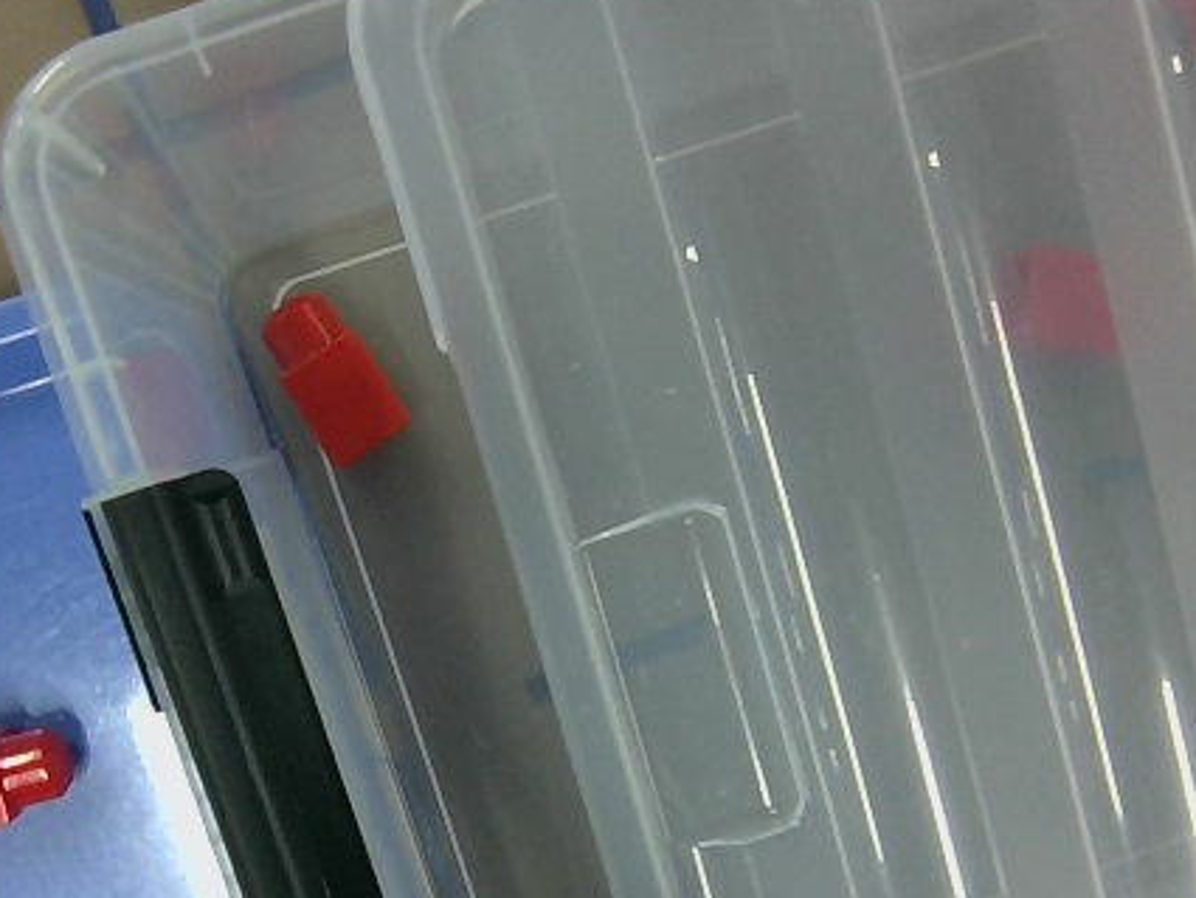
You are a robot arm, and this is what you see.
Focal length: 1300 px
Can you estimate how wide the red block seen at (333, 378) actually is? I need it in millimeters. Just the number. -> 30
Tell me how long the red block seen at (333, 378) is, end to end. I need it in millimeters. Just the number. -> 58
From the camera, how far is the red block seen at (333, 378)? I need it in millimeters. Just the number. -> 442
